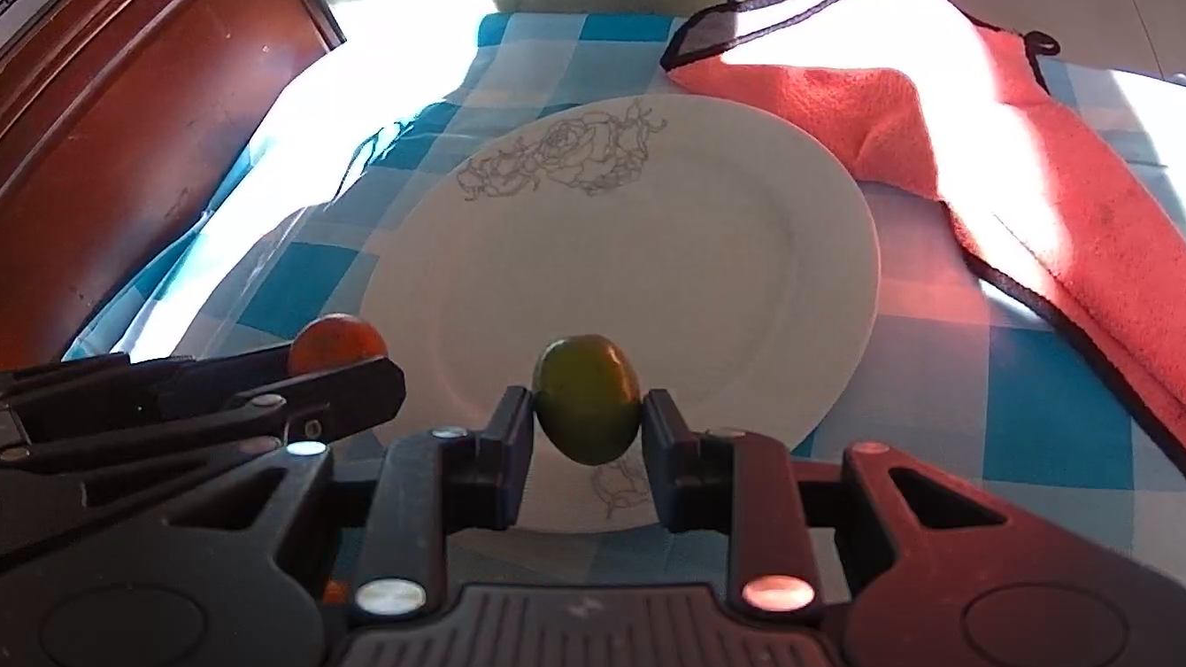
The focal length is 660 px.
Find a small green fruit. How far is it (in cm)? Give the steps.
Location: (589, 399)
Edge pixels: (565, 338), (612, 463)
Apparent span = √((612 - 565)² + (463 - 338)²) = 134 px
Actual span ≈ 2.9 cm
Distance from the camera = focal length × actual span / apparent span = 660 × 2.9 / 134 = 14.3 cm
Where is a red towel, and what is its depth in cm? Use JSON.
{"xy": [1080, 202], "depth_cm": 17.0}
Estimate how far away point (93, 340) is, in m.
0.335
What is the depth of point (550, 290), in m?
0.260
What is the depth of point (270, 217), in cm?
36.8
